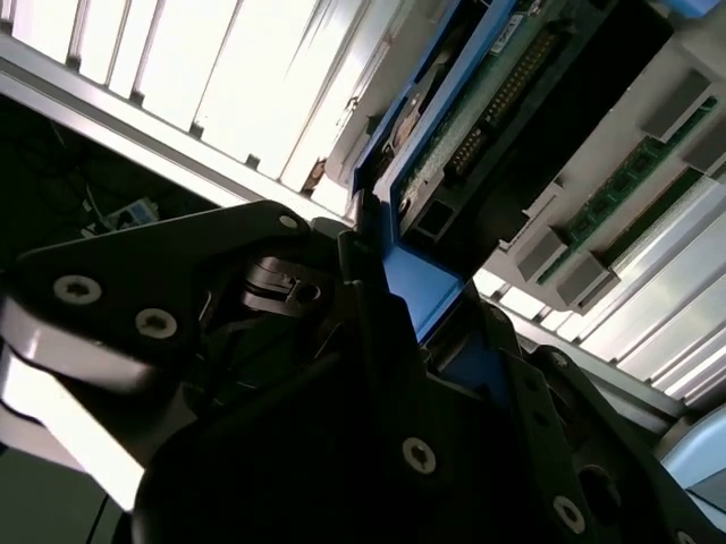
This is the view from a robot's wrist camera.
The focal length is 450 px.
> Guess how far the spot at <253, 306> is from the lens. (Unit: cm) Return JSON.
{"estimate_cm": 10.5}
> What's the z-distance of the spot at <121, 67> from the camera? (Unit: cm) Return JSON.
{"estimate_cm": 26.7}
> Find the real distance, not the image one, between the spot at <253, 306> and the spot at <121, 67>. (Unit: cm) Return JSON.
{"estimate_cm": 24.0}
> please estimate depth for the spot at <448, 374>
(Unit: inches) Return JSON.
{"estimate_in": 4.7}
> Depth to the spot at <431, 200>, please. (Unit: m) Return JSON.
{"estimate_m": 0.125}
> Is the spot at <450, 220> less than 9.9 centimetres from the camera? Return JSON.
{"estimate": false}
